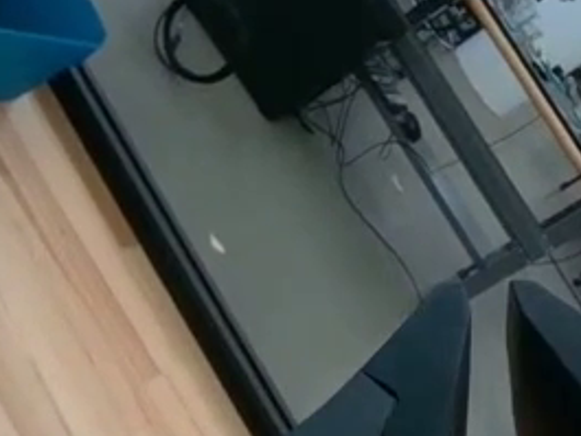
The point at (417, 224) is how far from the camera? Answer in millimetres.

3180mm

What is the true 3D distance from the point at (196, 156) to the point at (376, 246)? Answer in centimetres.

88.5cm

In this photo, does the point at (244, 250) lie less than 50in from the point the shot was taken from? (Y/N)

N

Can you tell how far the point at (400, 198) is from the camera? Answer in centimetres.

317.7cm

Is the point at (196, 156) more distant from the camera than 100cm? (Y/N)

Y

